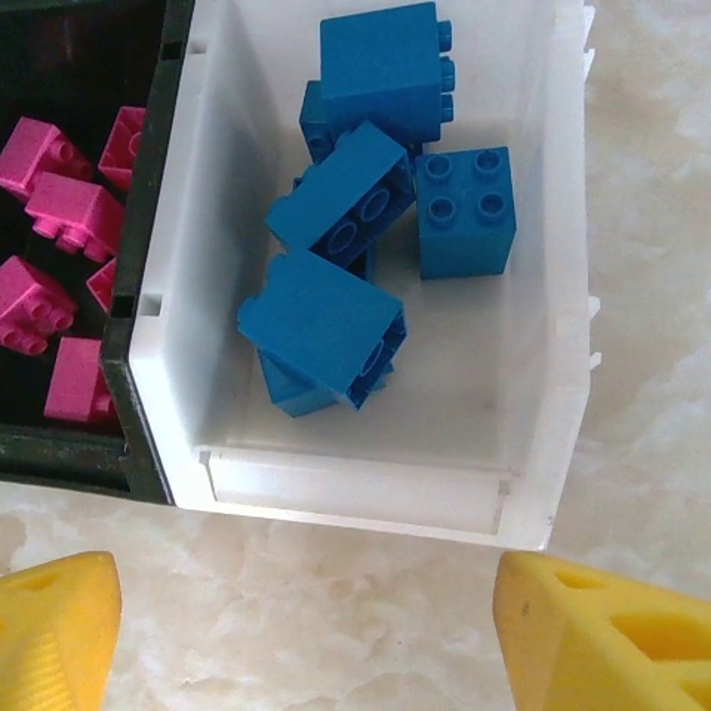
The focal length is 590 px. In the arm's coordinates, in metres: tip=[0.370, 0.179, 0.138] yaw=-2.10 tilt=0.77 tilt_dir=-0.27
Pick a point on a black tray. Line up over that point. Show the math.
Black tray: pixel (8, 452)
Going straight down, the gripper lands at: (389, 555)
Error right in the image ~ -0.132 m
Error up in the image ~ 0.036 m
Image right, in the arm's axes = (cos(yaw), sin(yaw)) = (cos(-2.10), sin(-2.10)) = (-0.505, -0.863)
Image up, in the arm's axes = (-sin(yaw), cos(yaw)) = (0.863, -0.505)
Move = error right * image right + error up * image up = -0.132 * (-0.505, -0.863) + 0.036 * (0.863, -0.505) = (0.098, 0.096) m
Goal = tip + move = (0.370, 0.179) + (0.098, 0.096) = (0.468, 0.275) m
Distance to move = sqrt(0.098**2 + 0.096**2) = 0.137 m
Already lined up (within 0.02 m)? 0.137 >= 0.02, so no
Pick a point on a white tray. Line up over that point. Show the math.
White tray: pixel (347, 486)
Going straight down, the gripper lands at: (389, 555)
Error right in the image ~ -0.007 m
Error up in the image ~ 0.022 m
Image right, in the arm's axes = (cos(yaw), sin(yaw)) = (cos(-2.10), sin(-2.10)) = (-0.505, -0.863)
Image up, in the arm's axes = (-sin(yaw), cos(yaw)) = (0.863, -0.505)
Move = error right * image right + error up * image up = -0.007 * (-0.505, -0.863) + 0.022 * (0.863, -0.505) = (0.023, -0.005) m
Goal = tip + move = (0.370, 0.179) + (0.023, -0.005) = (0.393, 0.174) m
Distance to move = sqrt(0.023**2 + (-0.005)**2) = 0.024 m
Already lined up (within 0.02 m)? 0.024 >= 0.02, so no
